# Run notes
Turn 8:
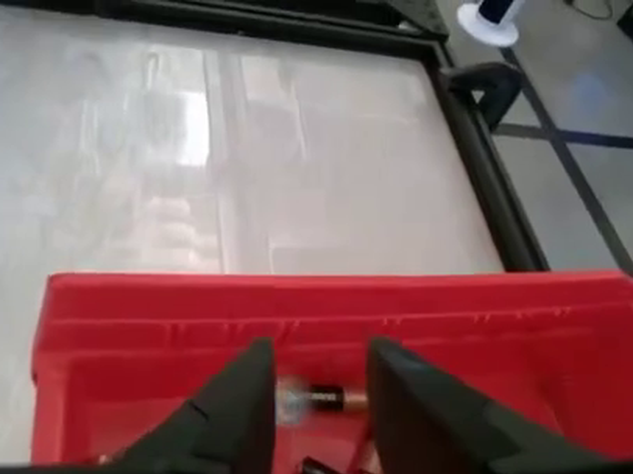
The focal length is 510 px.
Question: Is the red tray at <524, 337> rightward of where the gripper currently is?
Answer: Yes.

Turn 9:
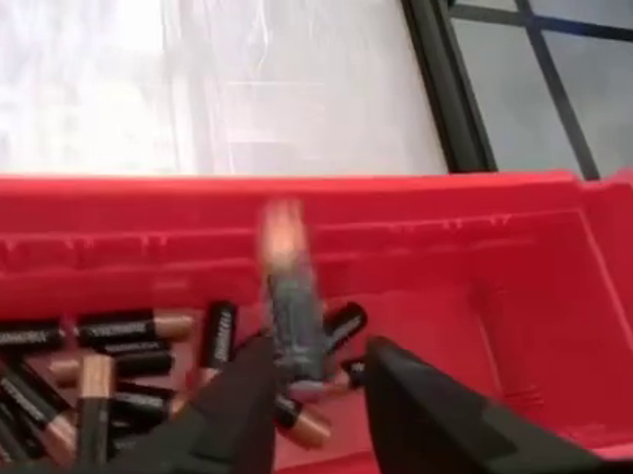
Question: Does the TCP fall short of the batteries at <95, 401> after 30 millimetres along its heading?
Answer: Yes.

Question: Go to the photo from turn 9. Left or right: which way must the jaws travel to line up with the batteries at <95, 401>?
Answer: Left.

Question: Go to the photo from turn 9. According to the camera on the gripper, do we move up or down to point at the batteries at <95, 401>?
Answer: Down.

